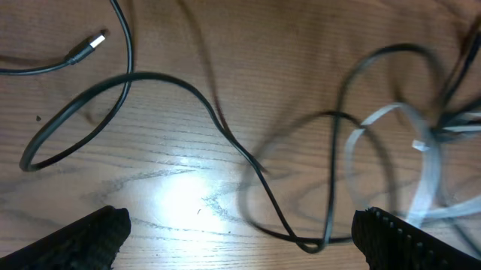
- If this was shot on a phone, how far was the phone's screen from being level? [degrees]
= 20
